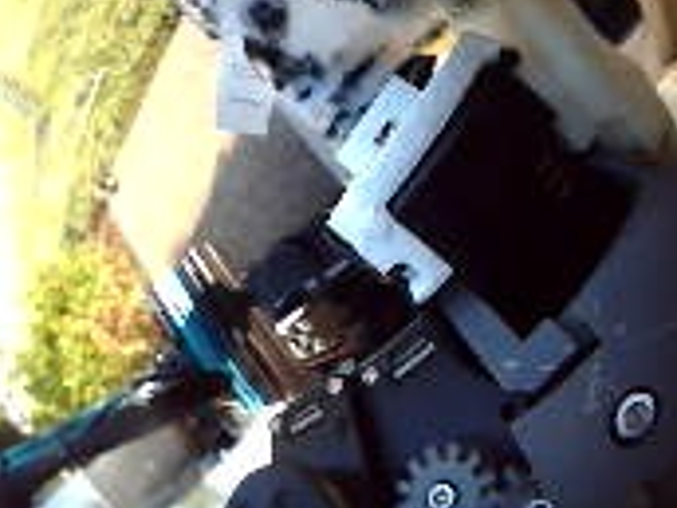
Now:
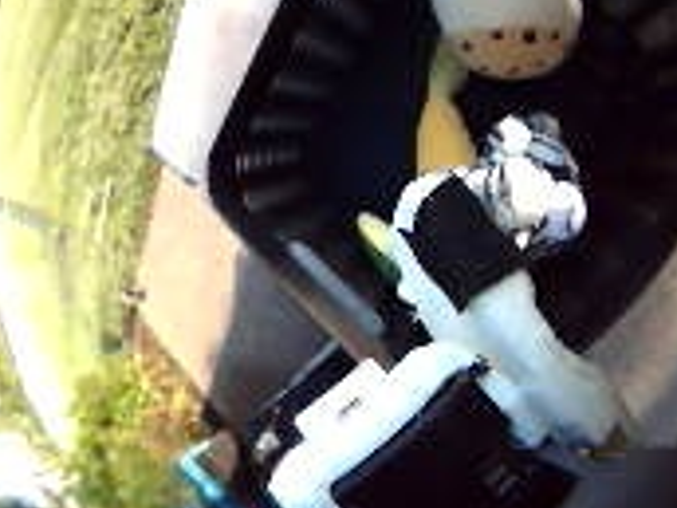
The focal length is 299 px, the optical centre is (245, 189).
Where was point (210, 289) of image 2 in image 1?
[186, 184]
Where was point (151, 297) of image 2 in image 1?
[123, 191]
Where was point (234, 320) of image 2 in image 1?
[203, 218]
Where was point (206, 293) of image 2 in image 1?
[181, 188]
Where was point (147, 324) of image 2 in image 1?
[114, 220]
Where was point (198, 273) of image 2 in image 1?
[177, 168]
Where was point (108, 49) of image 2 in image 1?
out of view
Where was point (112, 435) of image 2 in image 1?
[65, 322]
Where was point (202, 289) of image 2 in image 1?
[178, 184]
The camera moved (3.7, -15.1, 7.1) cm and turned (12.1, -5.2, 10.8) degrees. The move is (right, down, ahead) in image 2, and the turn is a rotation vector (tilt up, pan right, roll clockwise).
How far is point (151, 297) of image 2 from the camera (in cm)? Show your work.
Match in image 1: (123, 191)
Lens distortion: too large to triangulate
Depth by eye ≈ 179.5 cm
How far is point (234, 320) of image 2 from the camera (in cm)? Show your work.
Match in image 1: (203, 218)
Lens distortion: too large to triangulate
Depth by eye ≈ 130.6 cm
